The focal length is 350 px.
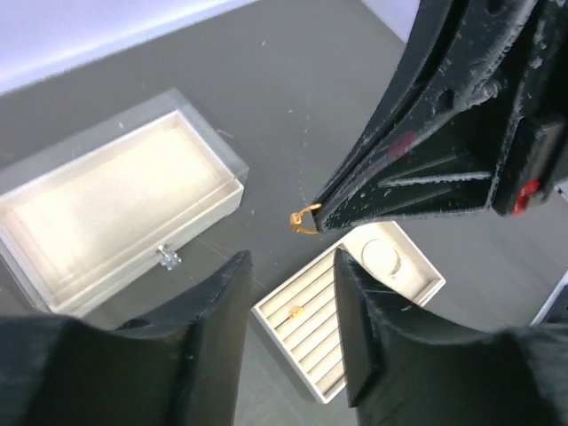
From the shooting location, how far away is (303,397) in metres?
0.399

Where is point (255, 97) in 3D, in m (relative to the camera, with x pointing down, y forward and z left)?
(-0.184, 0.547, 0.053)

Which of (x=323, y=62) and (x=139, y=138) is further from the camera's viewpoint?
(x=323, y=62)

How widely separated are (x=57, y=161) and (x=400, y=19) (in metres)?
0.681

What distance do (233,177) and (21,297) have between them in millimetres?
266

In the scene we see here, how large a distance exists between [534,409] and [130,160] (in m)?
0.447

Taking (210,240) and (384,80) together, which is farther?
(384,80)

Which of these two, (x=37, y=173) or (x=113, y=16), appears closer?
(x=37, y=173)

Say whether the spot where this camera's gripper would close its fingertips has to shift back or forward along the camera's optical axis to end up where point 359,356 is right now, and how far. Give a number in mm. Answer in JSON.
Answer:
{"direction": "back", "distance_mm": 64}

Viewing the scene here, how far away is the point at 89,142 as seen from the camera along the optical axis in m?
0.372

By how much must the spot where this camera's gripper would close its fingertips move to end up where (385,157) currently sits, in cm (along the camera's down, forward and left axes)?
(-4.2, -0.7, -3.9)

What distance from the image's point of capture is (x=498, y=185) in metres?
0.148

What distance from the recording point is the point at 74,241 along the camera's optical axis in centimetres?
36.8

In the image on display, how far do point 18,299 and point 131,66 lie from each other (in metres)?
0.353

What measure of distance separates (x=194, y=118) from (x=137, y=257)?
0.560ft

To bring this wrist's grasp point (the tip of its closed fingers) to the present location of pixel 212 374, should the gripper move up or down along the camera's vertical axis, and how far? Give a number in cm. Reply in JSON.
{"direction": "down", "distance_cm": 1.7}

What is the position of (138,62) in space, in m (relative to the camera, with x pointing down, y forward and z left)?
(-0.230, 0.525, 0.229)

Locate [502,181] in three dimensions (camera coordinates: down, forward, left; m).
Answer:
(-0.013, 0.145, -0.090)

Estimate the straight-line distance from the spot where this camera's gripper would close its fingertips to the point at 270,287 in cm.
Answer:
30.1

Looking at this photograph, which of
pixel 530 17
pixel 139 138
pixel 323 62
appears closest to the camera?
pixel 530 17

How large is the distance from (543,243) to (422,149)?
1.830 feet

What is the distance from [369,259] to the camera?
0.479 metres

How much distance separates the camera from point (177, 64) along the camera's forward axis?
0.540m

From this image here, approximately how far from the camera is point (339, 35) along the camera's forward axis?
25.45 inches

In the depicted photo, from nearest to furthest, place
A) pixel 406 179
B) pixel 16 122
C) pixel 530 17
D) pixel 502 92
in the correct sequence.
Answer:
pixel 530 17 < pixel 502 92 < pixel 406 179 < pixel 16 122

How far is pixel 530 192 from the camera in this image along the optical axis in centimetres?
14.3

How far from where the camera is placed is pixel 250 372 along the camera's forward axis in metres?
0.397
